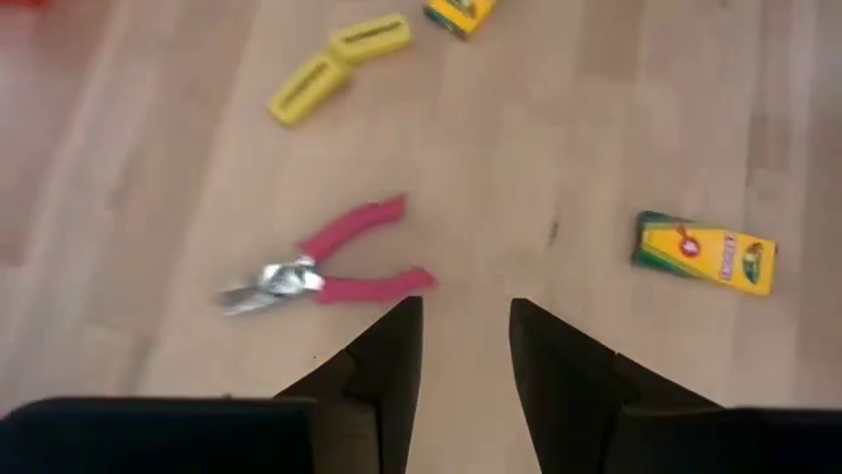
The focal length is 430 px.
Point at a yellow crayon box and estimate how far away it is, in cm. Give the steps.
Pixel: (691, 249)
Edge pixels: (636, 235), (774, 270)
Size in the image = sqrt((774 - 636)^2 + (270 - 235)^2) = 142 px
Actual size: about 10.3 cm
Depth = focal length * actual size / size in the image = 430 * 10.3 / 142 = 31.2 cm
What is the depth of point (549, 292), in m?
0.293
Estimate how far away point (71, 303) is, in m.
0.264
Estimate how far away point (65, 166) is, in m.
0.276
